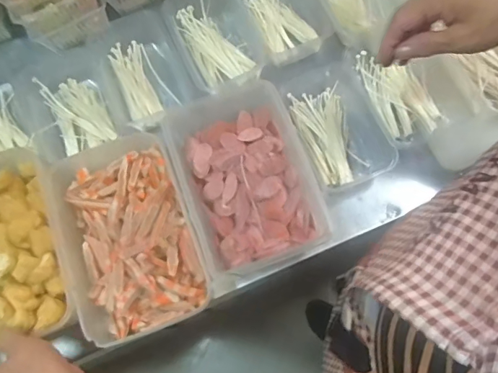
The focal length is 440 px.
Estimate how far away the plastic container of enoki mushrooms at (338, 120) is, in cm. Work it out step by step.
Endpoints: (310, 70), (363, 184)
Physical size ≈ 17.0 cm
Size in pixels = √((363 - 310)² + (184 - 70)²) = 126 px
Depth = focal length · physical size / size in pixels = 440 · 17.0 / 126 = 59.4 cm
